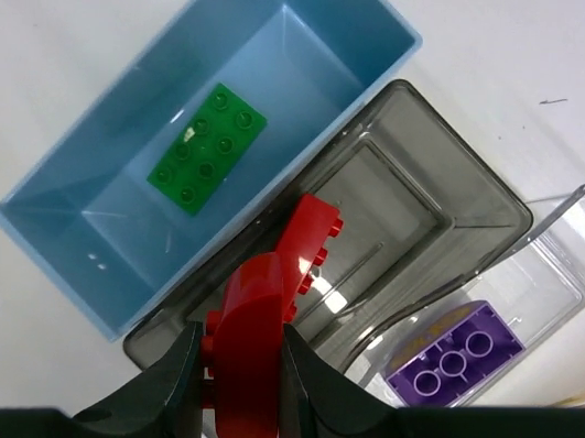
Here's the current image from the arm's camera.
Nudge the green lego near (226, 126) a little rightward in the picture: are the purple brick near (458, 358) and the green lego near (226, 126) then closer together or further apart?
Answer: Closer together.
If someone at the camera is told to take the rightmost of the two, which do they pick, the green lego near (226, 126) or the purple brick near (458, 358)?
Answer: The purple brick.
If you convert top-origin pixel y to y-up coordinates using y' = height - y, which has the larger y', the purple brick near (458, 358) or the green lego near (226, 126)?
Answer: The green lego.
